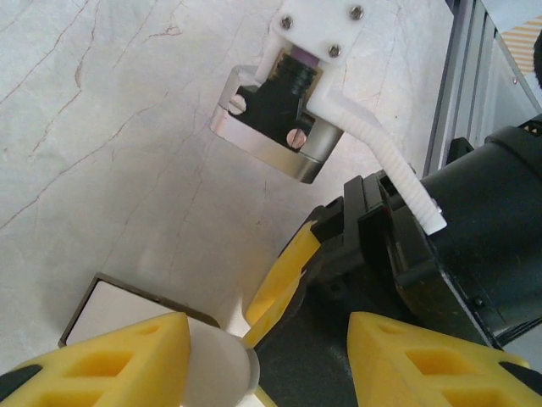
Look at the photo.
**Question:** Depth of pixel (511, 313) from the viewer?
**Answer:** ~0.095 metres

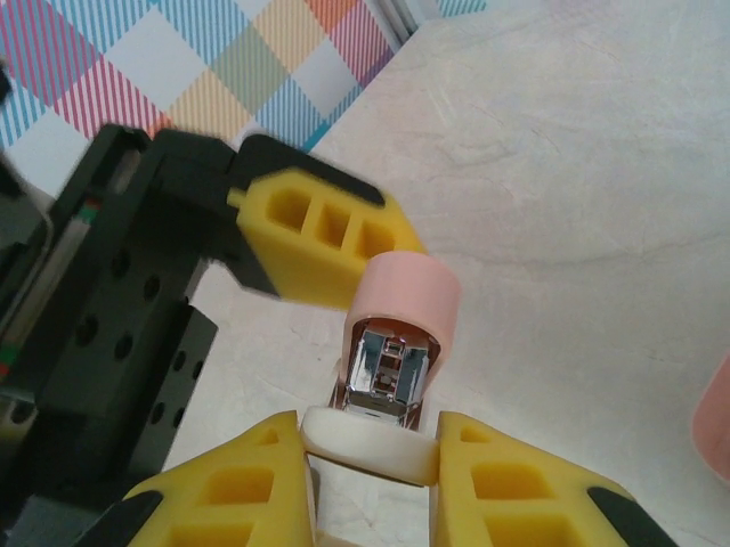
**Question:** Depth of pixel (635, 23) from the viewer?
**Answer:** ~0.421 metres

